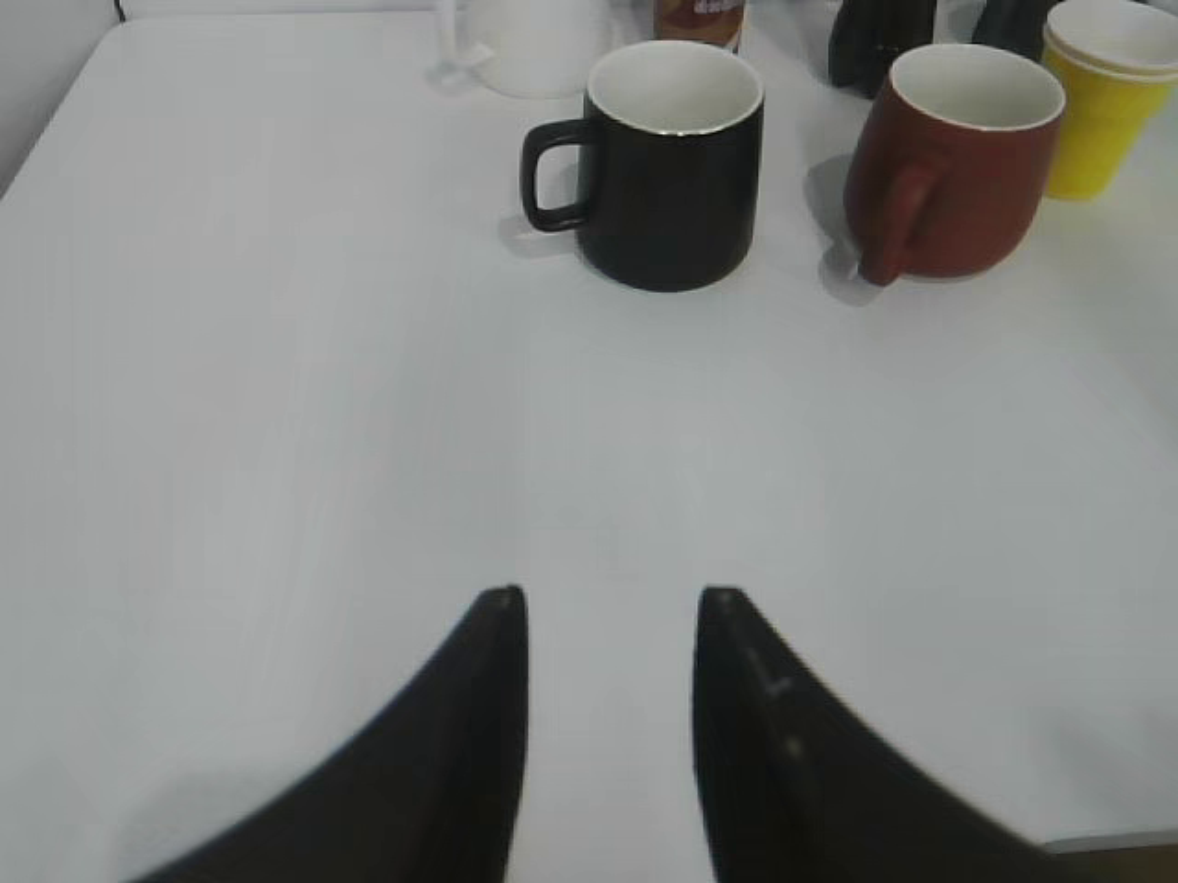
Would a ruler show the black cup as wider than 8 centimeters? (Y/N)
Y

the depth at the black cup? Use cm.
38.6

